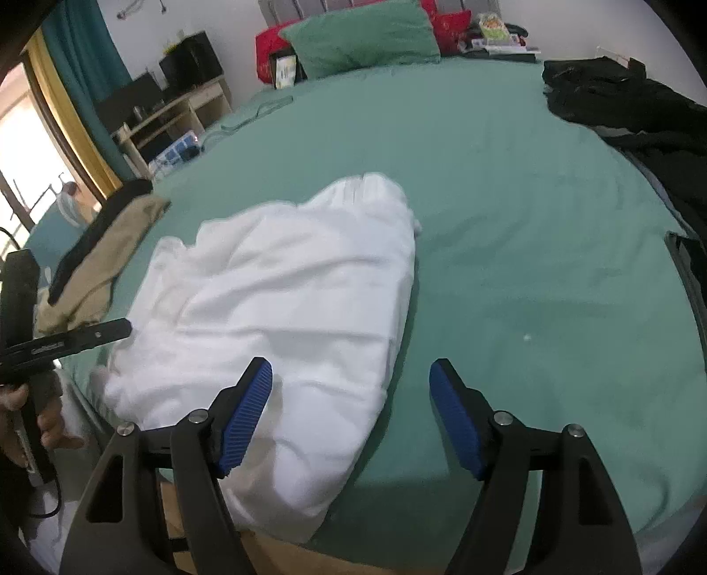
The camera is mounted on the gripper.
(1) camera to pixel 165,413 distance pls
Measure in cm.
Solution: Pixel 165,413 sits about 12.9 cm away.
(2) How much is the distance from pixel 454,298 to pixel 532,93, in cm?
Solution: Best guess: 60.7 cm.
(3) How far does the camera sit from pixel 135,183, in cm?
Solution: Pixel 135,183 sits about 41.0 cm away.
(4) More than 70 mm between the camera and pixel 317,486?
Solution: Yes.
